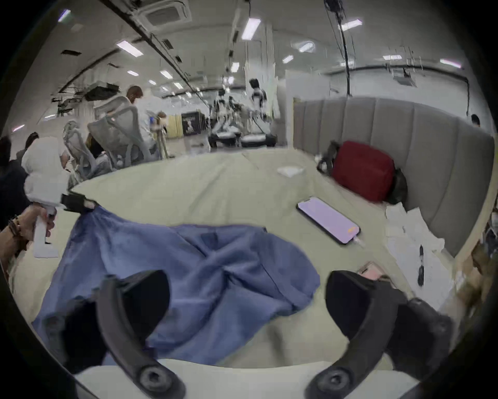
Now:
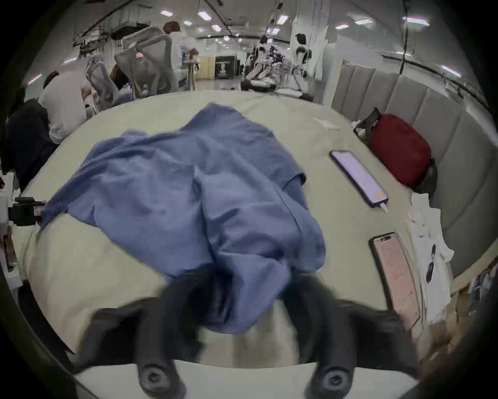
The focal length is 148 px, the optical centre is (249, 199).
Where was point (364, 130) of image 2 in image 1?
[326, 164]
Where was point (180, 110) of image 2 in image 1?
[154, 188]
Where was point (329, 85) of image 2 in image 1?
[287, 122]
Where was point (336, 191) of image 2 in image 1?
[307, 246]
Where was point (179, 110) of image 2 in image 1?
[153, 187]
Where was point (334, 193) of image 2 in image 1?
[305, 250]
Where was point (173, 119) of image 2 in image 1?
[150, 201]
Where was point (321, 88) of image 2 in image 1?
[281, 125]
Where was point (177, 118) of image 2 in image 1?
[153, 199]
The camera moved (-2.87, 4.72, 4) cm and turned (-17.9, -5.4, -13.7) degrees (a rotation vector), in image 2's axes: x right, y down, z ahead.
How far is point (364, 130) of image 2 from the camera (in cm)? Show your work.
In image 1: (326, 164)
Lens distortion: too large to triangulate
Depth ≈ 37.3 cm
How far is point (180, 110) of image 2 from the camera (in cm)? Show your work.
In image 1: (154, 188)
Lens distortion: too large to triangulate
Depth ≈ 43.2 cm
